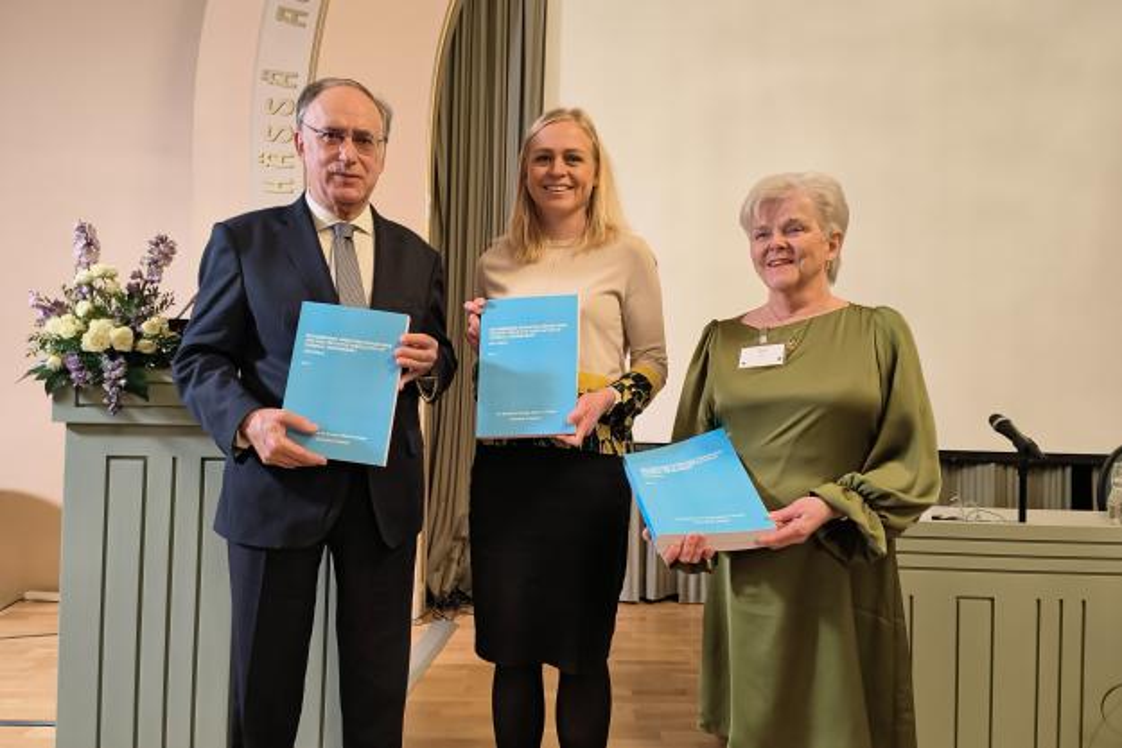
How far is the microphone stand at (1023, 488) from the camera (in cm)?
202.3
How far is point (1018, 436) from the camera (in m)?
2.020
